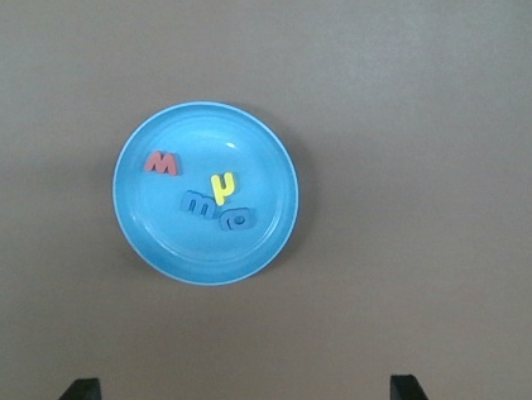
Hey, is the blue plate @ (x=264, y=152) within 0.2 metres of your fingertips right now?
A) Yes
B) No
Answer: B
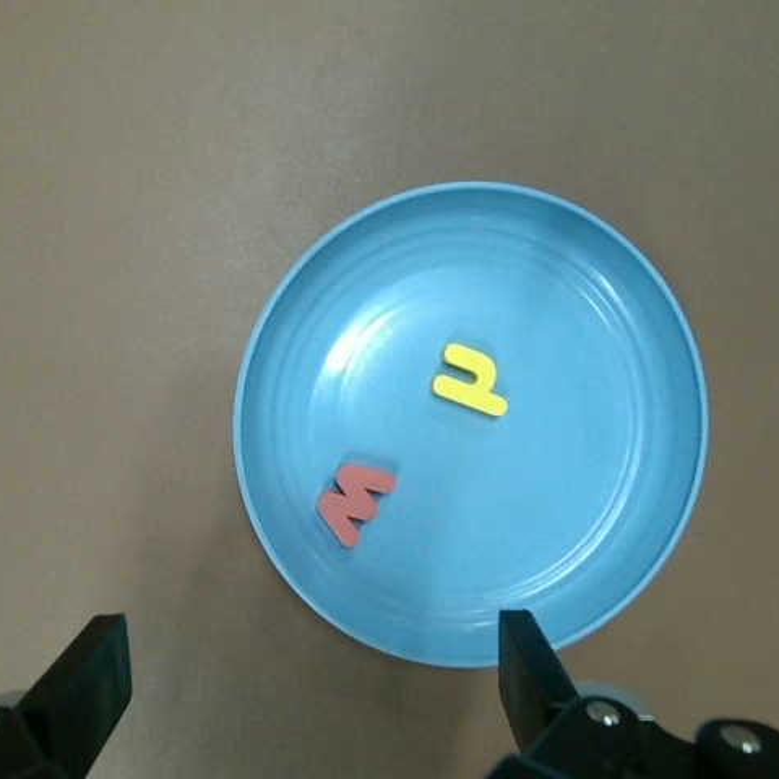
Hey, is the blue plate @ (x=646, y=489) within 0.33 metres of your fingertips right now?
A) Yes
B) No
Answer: A
